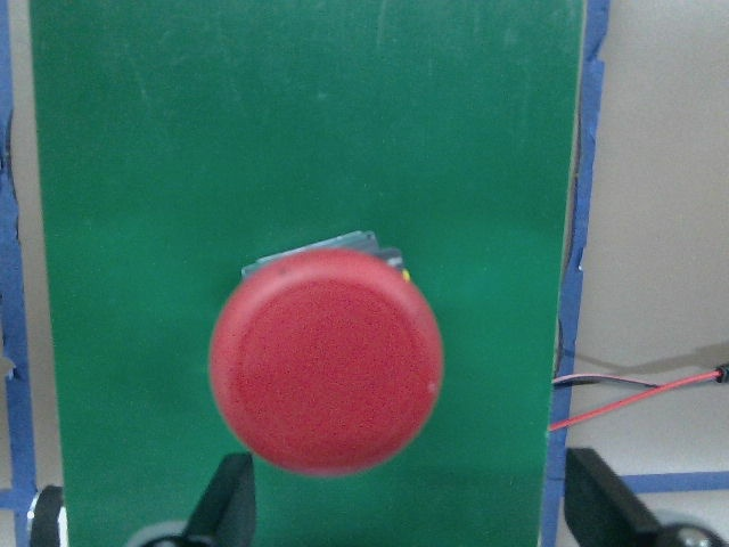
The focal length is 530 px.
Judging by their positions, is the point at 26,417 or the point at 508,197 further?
the point at 26,417

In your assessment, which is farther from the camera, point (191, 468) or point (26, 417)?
point (26, 417)

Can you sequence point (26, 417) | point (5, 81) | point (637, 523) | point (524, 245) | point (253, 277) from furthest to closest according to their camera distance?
point (26, 417), point (5, 81), point (524, 245), point (253, 277), point (637, 523)

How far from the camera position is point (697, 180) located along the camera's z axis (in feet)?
0.775

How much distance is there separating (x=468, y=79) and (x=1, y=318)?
0.680 ft

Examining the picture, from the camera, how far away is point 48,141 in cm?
14.0

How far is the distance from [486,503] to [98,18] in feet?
0.596

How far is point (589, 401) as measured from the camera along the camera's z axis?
24.9 cm

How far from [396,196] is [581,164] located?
11.7cm

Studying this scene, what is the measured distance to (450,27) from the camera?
149 mm

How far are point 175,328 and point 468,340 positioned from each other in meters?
0.087

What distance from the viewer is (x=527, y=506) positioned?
0.173 m

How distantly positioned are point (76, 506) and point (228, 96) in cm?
12.8

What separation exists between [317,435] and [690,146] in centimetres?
21.0

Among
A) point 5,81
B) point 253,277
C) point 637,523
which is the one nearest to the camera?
point 637,523

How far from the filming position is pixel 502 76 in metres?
0.153

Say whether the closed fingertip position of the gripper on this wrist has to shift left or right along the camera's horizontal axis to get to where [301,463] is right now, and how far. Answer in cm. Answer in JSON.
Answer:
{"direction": "left", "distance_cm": 2.8}

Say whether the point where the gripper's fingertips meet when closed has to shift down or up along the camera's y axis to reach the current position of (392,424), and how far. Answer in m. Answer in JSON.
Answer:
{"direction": "up", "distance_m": 0.019}

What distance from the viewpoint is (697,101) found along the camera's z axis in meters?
0.231

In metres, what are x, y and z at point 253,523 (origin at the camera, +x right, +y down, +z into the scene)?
(-0.031, 0.069, 0.147)

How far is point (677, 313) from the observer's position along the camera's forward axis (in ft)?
0.806

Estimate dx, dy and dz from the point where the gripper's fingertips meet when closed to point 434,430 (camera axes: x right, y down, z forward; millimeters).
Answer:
(10, -8, 7)

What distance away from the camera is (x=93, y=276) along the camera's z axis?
0.147 m

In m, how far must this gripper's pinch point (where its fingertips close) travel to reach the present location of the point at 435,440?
0.013

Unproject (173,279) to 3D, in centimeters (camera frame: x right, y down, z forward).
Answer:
(-5.5, 0.2, 15.0)

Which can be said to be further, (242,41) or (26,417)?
(26,417)

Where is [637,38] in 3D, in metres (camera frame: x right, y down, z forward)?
(0.115, -0.100, 0.225)
